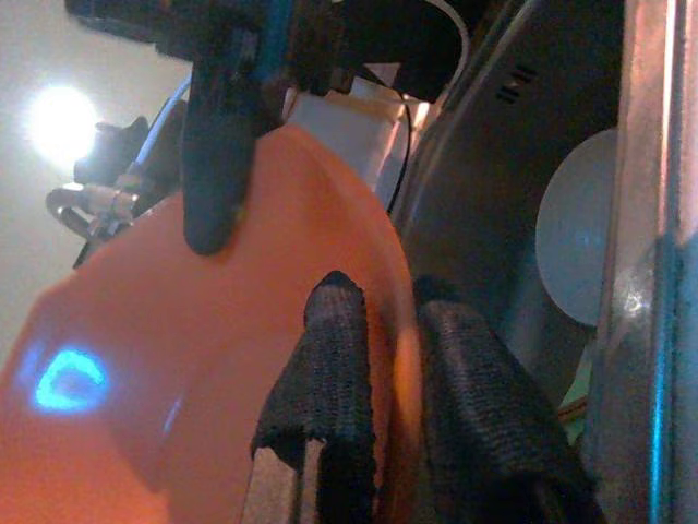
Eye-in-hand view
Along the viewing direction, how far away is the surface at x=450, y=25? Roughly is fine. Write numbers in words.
eighteen inches
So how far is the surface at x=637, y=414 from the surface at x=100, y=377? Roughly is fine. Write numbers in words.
nine inches
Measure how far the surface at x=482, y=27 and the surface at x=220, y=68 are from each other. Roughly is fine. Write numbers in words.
fifteen inches
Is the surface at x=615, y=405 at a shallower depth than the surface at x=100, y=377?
yes
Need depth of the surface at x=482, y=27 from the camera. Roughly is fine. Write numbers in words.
seventeen inches
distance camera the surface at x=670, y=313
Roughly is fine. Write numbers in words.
four inches
